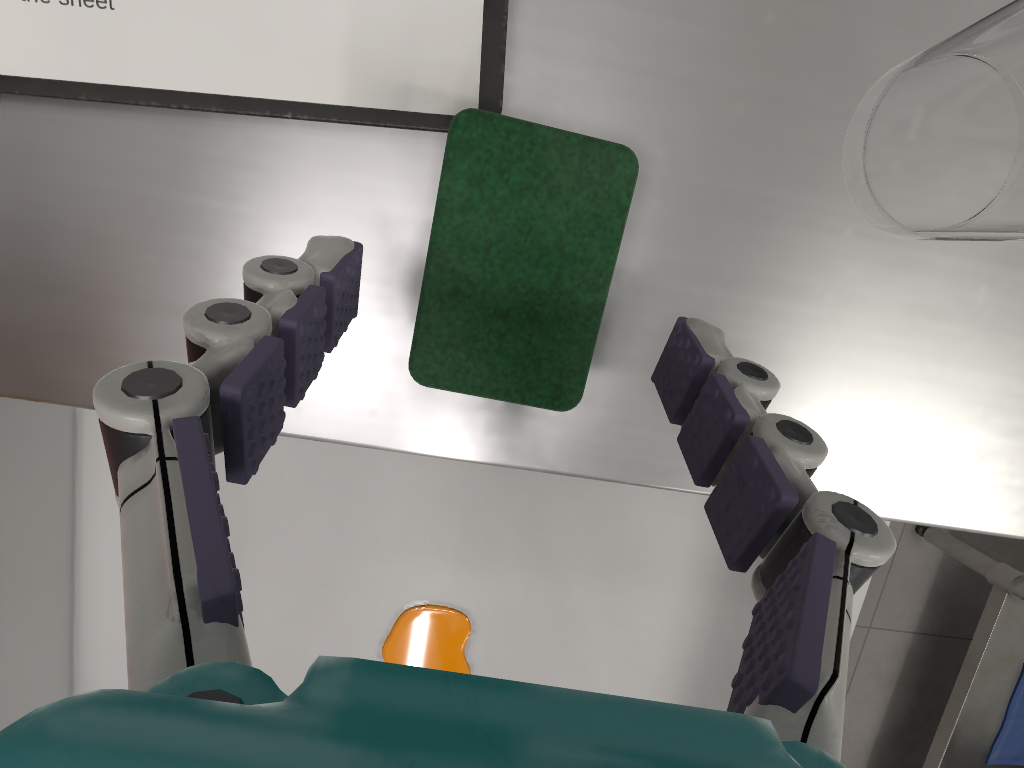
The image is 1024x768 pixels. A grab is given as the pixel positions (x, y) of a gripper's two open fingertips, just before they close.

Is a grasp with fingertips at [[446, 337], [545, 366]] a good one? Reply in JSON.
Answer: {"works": false, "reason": "too_narrow"}

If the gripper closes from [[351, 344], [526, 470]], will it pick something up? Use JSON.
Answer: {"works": false, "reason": "slips"}

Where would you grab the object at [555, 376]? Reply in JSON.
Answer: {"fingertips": [[403, 245], [622, 292]]}

